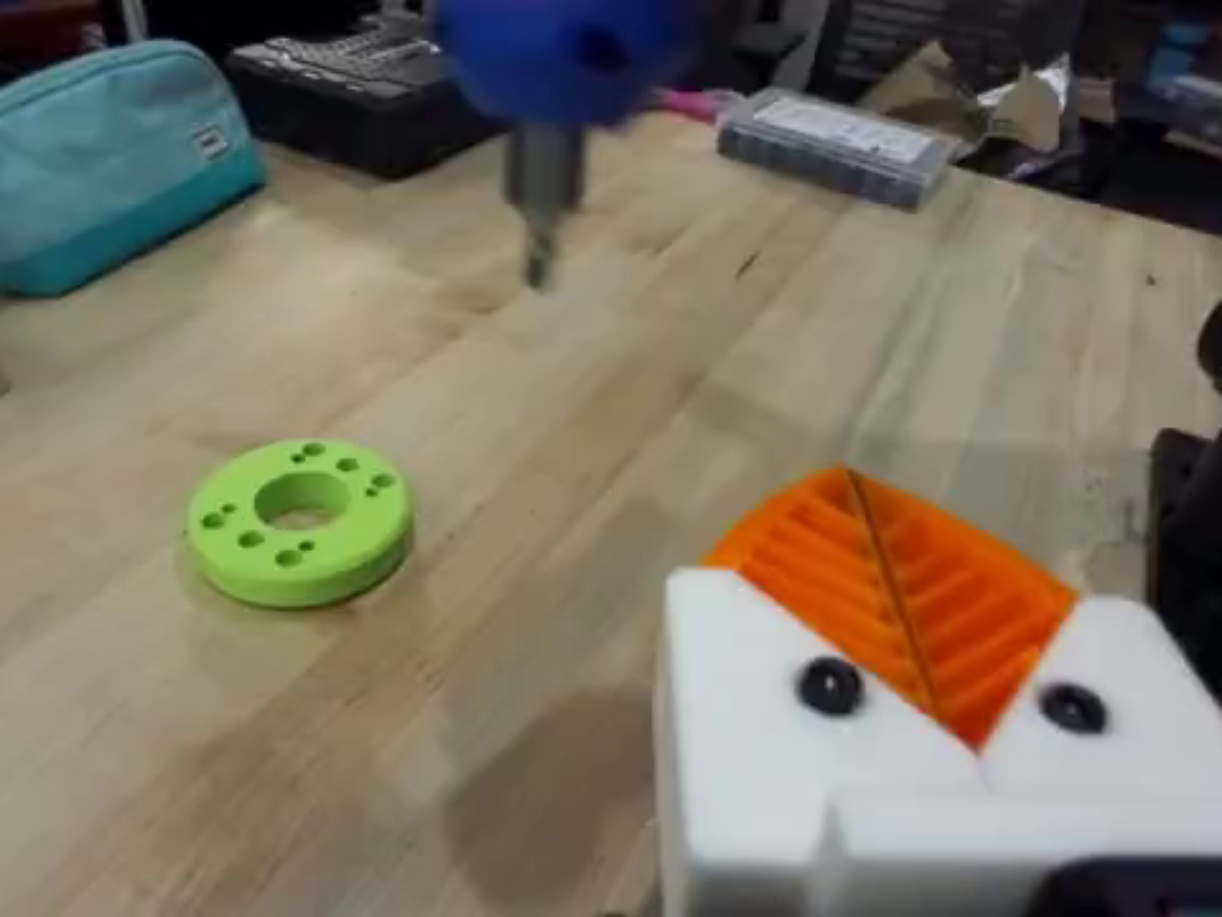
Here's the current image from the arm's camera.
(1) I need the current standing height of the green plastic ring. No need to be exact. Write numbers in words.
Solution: Two centimetres
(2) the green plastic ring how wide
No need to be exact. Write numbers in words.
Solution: Nine centimetres
